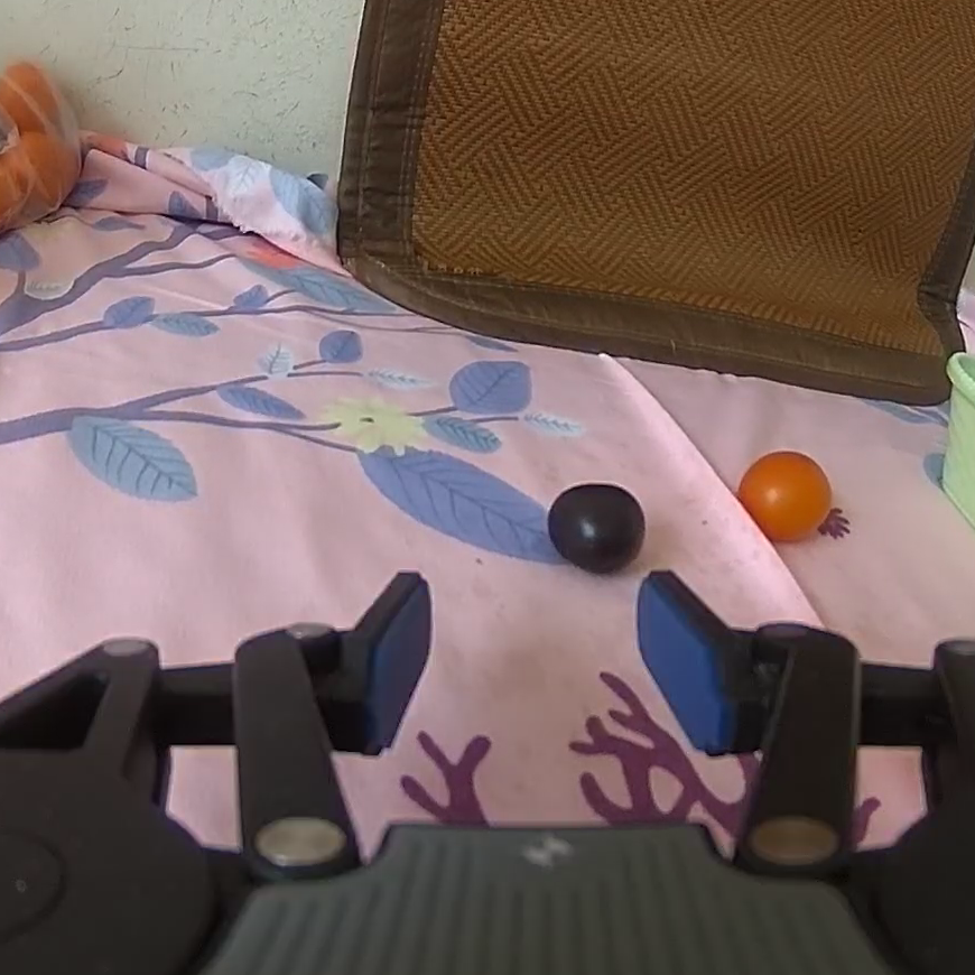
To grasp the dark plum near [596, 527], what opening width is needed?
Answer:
2.6 cm
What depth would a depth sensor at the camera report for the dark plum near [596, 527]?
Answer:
21.7 cm
